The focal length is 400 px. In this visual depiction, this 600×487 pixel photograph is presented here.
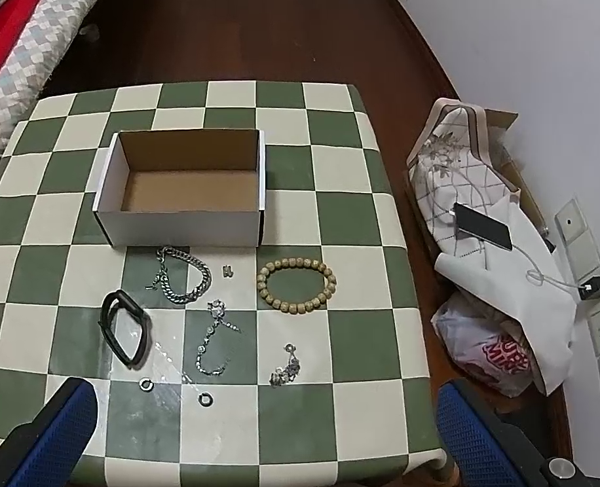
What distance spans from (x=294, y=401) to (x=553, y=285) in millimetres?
641

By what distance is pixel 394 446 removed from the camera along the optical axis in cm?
36.3

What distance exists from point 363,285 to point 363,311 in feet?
0.105

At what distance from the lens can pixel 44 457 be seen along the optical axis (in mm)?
67

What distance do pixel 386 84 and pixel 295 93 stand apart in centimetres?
91.7

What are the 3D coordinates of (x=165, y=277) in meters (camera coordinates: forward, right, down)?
(0.425, -0.147, 0.036)

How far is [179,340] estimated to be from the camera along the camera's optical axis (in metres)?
0.393

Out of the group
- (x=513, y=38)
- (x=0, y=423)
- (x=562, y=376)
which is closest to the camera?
(x=0, y=423)

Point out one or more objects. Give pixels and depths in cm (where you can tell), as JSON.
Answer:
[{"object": "thin silver chain", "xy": [208, 330]}, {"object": "silver chain bracelet", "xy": [182, 275]}, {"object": "wooden bead bracelet", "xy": [295, 284]}, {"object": "small silver charm", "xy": [289, 370], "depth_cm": 39.2}, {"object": "green-and-white checked table", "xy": [335, 429], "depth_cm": 36.6}, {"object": "black band", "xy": [125, 326]}]

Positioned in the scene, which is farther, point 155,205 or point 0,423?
point 155,205

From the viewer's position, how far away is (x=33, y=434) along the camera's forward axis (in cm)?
6.8

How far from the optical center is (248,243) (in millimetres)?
451

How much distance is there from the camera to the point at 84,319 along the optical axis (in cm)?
38.8

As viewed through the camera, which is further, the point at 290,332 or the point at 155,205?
the point at 155,205

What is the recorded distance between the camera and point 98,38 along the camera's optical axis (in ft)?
4.552

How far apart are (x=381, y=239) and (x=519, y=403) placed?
0.676 metres

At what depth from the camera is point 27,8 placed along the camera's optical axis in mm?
672

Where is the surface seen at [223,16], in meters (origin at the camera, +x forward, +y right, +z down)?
(1.541, -0.312, -0.999)
